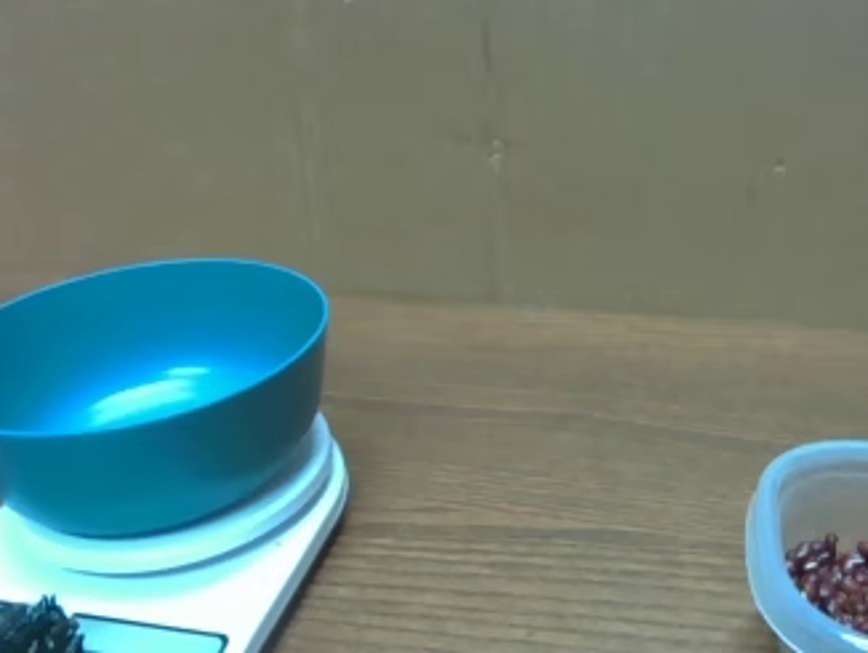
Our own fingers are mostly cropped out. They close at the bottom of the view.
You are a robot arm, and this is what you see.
How far is it from the fingertips to the blue bowl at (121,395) in centimetres? Format: JSON -> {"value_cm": 39.6}
For alignment with the white scale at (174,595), is a rightward move of the end effector required? Format: JSON -> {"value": false}
how far is the white scale in front of gripper along the direction its pointing
[centimetres] Format: JSON -> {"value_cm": 19.3}
